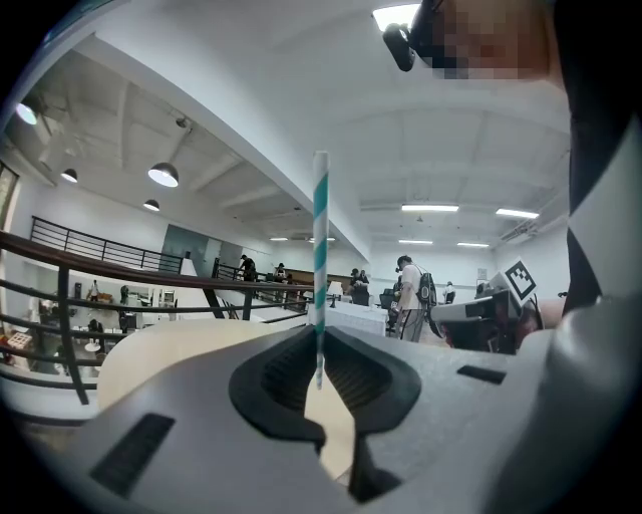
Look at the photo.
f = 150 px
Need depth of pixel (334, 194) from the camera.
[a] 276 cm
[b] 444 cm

a

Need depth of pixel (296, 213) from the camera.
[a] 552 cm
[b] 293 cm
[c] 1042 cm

a

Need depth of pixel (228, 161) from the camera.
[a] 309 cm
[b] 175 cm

a

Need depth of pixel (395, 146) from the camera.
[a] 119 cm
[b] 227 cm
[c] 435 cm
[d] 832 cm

b

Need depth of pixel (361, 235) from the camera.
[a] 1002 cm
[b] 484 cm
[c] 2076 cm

b

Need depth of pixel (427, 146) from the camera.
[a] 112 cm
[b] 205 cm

b

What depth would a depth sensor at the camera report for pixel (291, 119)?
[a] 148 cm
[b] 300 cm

a

